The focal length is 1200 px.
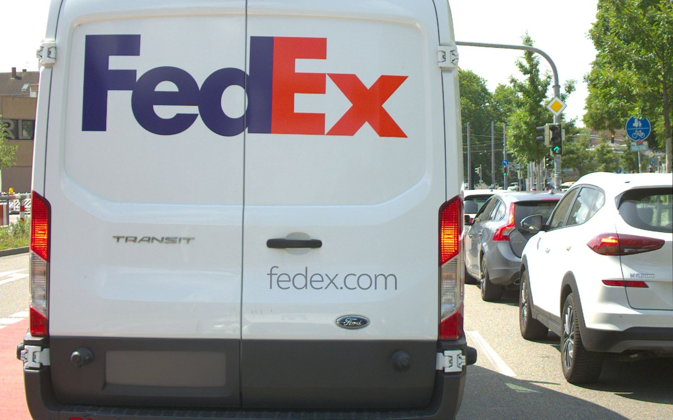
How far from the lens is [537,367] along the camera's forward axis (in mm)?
10268

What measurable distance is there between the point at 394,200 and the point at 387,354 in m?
0.66

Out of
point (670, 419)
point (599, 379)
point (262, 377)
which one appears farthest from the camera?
point (599, 379)

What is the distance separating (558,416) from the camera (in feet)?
26.4

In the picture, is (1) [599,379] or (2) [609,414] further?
(1) [599,379]

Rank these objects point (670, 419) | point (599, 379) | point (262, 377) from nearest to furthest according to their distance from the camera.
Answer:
point (262, 377)
point (670, 419)
point (599, 379)

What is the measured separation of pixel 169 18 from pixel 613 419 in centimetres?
444

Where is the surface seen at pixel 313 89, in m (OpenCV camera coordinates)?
(-0.09, -0.50, 5.24)

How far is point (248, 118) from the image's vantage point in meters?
5.19

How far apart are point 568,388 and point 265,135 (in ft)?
16.0

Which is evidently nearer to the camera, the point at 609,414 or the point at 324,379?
the point at 324,379

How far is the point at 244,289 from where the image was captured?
517cm

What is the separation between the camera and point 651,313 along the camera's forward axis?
8508 mm

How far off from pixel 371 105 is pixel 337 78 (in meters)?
0.19

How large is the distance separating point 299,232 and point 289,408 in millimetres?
744

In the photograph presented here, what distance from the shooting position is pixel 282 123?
5.21 meters

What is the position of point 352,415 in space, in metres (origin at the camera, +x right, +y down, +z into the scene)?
(0.08, 0.90, 5.19)

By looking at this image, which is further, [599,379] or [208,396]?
[599,379]

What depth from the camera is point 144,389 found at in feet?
17.1

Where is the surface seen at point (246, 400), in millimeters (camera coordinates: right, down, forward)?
(-378, 835, 5172)

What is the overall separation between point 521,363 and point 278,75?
592 centimetres

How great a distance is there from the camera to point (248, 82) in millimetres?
5185

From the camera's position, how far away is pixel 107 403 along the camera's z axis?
518cm
